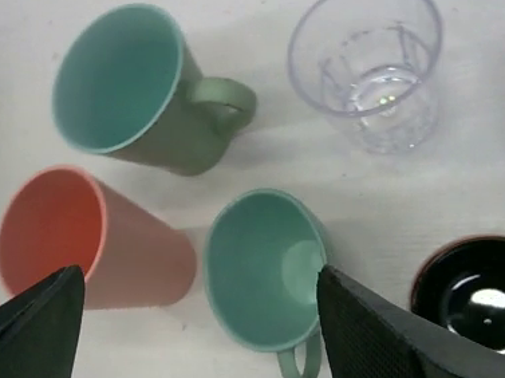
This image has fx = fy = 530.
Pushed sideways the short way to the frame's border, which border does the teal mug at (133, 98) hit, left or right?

Left.

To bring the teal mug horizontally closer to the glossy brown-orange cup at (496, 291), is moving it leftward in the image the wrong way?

Yes.

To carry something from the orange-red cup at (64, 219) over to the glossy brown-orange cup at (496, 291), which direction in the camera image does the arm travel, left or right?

Right.

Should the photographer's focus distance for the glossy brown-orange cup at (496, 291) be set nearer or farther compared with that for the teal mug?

Nearer.

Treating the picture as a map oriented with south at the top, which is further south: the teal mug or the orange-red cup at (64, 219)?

The teal mug.

